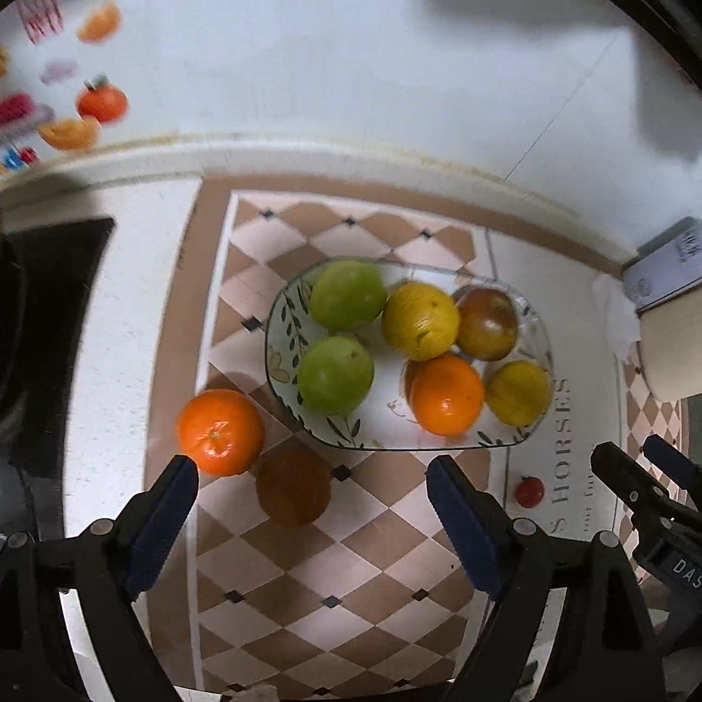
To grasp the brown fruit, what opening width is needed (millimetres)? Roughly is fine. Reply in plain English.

That'd be about 56 mm.

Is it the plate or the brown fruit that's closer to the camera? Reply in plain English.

The nearer one is the brown fruit.

